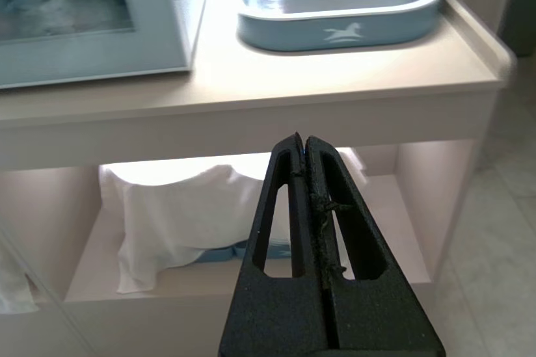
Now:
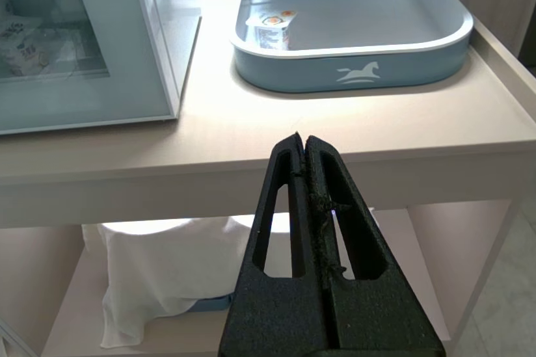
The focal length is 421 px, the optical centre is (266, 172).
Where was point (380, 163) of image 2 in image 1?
[360, 102]
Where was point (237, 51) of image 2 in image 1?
[241, 16]
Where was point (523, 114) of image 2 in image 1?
[479, 62]
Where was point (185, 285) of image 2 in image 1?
[194, 234]
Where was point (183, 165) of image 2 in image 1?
[195, 106]
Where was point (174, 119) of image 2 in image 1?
[187, 71]
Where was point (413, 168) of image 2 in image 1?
[388, 107]
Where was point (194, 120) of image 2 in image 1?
[204, 73]
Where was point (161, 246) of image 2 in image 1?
[173, 196]
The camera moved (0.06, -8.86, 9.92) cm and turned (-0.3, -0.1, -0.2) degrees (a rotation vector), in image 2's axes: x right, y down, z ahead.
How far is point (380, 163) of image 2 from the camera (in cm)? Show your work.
Same point in image 1: (360, 102)
Lens distortion: small
Without the rotation = (360, 102) rotated by (0.3, 0.1, 0.2) degrees = (361, 100)
Shift in y = 100 − 163 = -63 px
Pixels from centre = 100 − 172 = -72 px
Depth = (focal length × move down − pixels from centre × move ahead) ÷ shift = (421 × (-8.86) − (-72) × 9.92) ÷ (-63) = (-3730.06 − (-714.24)) ÷ (-63) = -3015.82 ÷ (-63) = 47.9 cm
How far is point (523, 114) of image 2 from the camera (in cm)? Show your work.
Same point in image 1: (479, 62)
Lens distortion: small
Without the rotation = (479, 62) rotated by (0.3, 0.1, 0.2) degrees = (481, 60)
Shift in y = 60 − 114 = -54 px
Pixels from centre = 60 − 172 = -112 px
Depth = (focal length × move down − pixels from centre × move ahead) ÷ shift = (421 × (-8.86) − (-112) × 9.92) ÷ (-54) = (-3730.06 − (-1111.04)) ÷ (-54) = -2619.02 ÷ (-54) = 48.5 cm
